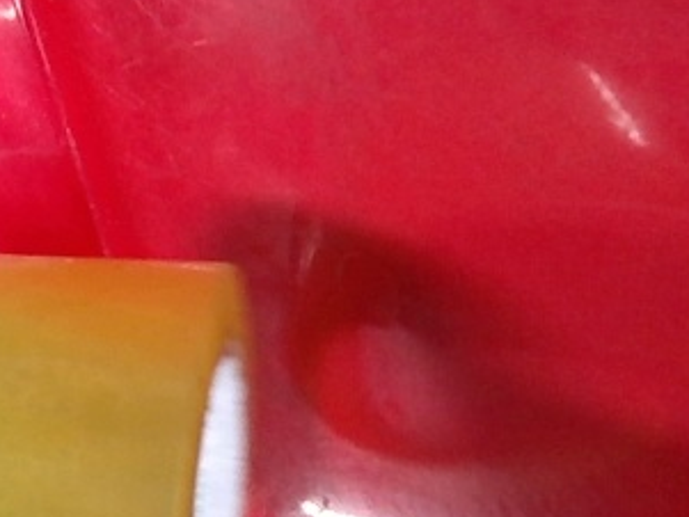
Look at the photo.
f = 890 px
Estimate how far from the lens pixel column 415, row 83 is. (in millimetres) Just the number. 155
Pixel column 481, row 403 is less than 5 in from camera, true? No.
